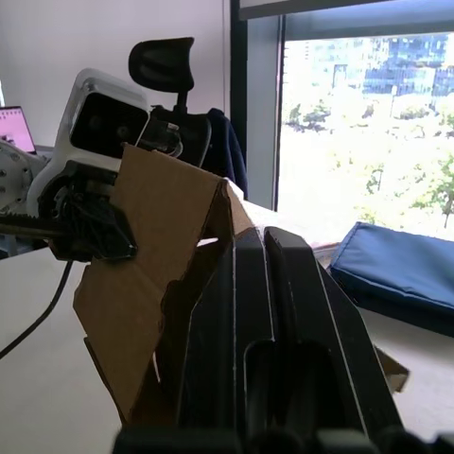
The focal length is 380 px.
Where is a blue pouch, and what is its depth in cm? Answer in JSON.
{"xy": [433, 284], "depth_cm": 45.8}
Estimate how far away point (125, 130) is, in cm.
23.3
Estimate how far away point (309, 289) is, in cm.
7.0
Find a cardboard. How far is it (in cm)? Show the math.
Location: (174, 203)
Edge pixels: (108, 389), (196, 168)
Apparent span = √((196 - 108)² + (389 - 168)²) = 238 px
True span ≈ 9.4 cm
Depth = focal length · true span / apparent span = 380 · 9.4 / 238 = 15.0 cm
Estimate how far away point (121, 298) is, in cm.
16.3
